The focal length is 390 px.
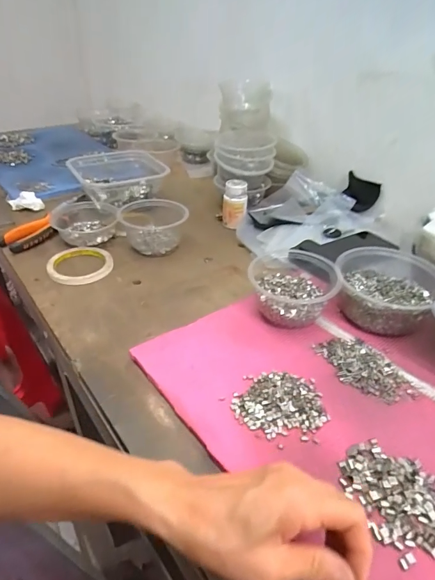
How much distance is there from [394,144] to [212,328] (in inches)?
19.83

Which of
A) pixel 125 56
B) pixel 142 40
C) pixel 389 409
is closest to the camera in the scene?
pixel 389 409

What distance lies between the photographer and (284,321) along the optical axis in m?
0.48

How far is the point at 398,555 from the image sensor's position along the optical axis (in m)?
0.29

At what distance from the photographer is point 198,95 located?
0.93 metres

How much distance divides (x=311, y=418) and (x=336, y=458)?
43 millimetres

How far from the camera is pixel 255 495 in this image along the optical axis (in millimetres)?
238

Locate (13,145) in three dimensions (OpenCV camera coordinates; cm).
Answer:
(-55.5, -39.1, 104.9)

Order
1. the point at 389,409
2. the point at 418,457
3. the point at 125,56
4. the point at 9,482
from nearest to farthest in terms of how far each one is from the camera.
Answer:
1. the point at 9,482
2. the point at 418,457
3. the point at 389,409
4. the point at 125,56

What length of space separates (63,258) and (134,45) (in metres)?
0.36

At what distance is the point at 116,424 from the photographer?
0.40 m

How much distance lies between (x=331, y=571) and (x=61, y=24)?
25.33 inches

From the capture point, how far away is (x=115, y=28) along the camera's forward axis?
1.729 feet

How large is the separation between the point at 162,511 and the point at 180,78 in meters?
0.82

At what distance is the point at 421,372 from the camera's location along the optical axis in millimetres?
447

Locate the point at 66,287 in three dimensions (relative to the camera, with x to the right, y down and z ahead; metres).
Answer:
(-0.223, -0.004, 0.569)

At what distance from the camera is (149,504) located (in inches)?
9.60

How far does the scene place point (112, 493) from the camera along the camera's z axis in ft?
0.83

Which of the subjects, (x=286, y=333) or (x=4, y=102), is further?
(x=4, y=102)

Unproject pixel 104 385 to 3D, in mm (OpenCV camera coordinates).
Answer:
(-126, 106, 431)

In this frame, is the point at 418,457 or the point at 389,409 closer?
the point at 418,457

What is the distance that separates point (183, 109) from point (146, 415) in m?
0.86

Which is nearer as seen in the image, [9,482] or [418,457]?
[9,482]
